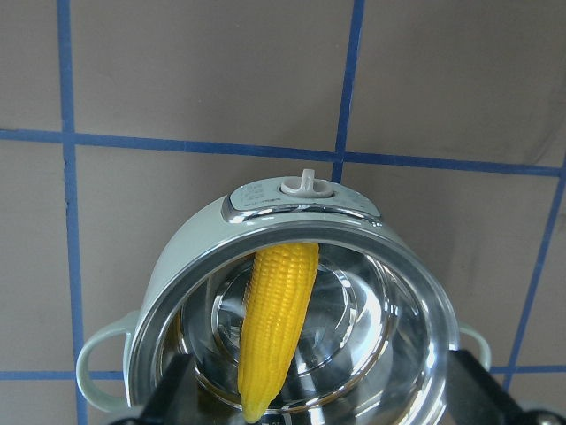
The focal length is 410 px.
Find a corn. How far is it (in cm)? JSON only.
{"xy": [279, 287], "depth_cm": 31.2}
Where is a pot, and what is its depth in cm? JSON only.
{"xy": [380, 329], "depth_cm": 38.1}
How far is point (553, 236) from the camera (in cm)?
44.1
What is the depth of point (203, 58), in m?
0.35
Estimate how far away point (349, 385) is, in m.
0.39
